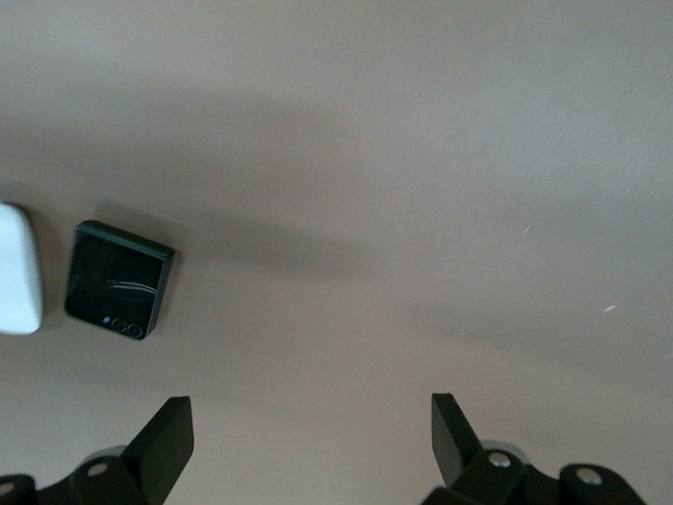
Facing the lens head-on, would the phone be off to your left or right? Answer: right
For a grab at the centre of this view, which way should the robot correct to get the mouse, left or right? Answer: left
